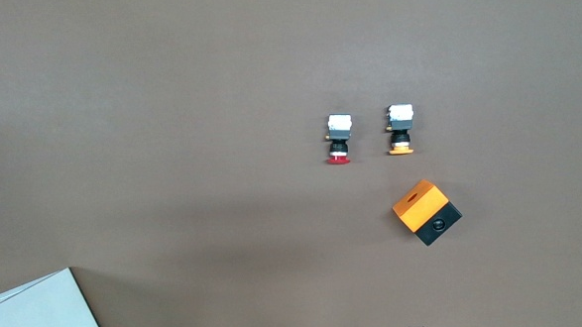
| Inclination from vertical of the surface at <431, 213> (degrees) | 89 |
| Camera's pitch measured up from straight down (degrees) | 8 |
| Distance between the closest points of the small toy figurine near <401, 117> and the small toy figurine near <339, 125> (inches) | 2.2 |
